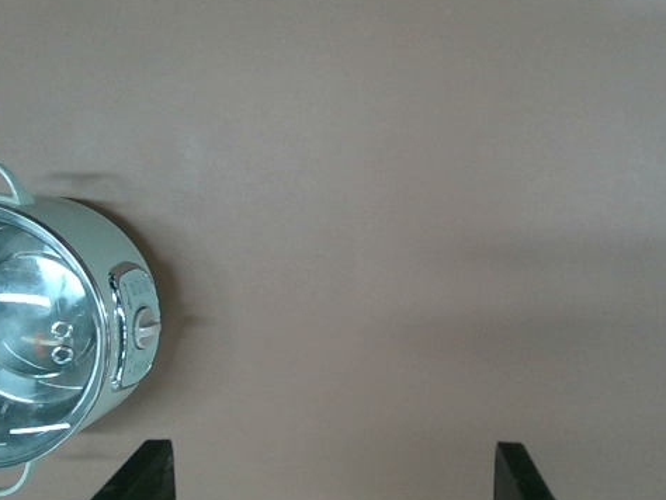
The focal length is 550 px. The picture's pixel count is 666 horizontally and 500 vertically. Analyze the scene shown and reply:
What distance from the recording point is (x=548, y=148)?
0.580 meters

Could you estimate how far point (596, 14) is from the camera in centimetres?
56.7

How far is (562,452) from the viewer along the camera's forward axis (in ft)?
1.983

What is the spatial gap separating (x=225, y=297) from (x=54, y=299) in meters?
0.168

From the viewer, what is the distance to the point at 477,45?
0.577 m

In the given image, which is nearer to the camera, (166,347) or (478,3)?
(478,3)

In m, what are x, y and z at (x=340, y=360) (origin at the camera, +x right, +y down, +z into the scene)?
(0.009, 0.124, 0.612)

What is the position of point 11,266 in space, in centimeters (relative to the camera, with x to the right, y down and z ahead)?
(-31.4, 1.6, 55.1)

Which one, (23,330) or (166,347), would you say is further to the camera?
(166,347)

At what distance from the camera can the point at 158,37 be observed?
0.596 metres

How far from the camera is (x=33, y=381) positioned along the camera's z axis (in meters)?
0.571

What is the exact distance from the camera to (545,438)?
0.604 meters

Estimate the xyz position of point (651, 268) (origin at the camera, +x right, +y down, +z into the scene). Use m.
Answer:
(0.355, 0.021, 0.583)

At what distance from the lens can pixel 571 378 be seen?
0.597 meters

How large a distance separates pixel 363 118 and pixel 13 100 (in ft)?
1.240

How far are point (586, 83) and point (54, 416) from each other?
2.131 ft

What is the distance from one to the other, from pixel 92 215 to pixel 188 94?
163 millimetres

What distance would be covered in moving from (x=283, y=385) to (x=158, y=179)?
267 mm

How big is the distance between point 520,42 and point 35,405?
0.629m

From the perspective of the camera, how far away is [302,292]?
60.9 centimetres

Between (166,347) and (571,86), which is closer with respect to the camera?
(571,86)
